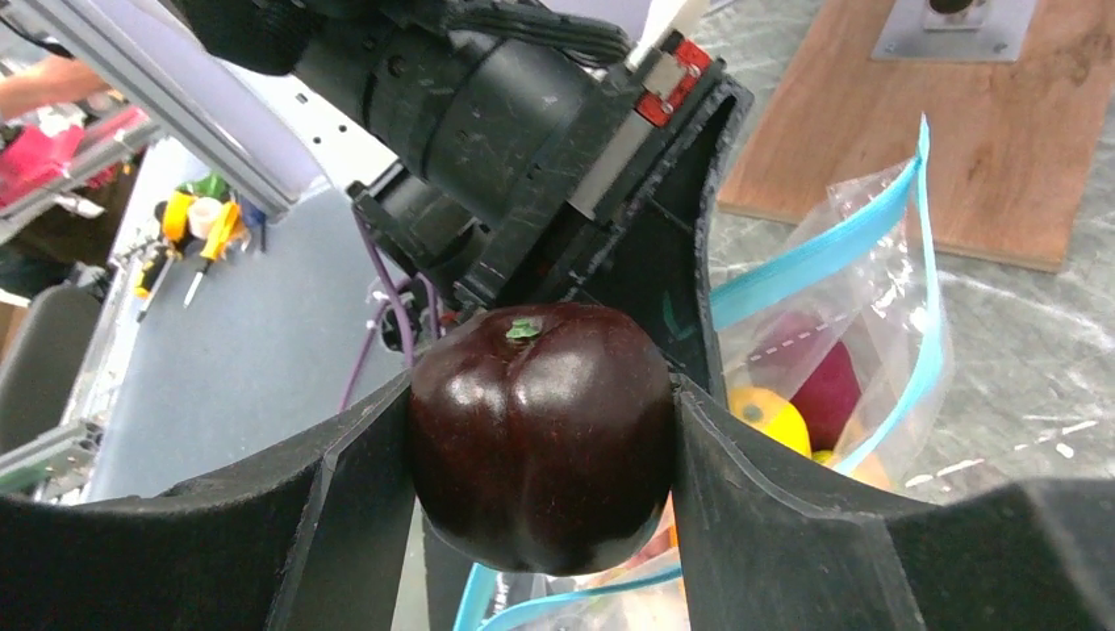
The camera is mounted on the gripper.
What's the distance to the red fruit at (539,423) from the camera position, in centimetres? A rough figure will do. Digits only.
11
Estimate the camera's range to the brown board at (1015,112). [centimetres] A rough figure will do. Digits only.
40
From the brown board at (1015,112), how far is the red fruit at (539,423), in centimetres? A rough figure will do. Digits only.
46
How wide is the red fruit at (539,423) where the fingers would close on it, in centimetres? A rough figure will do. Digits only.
6
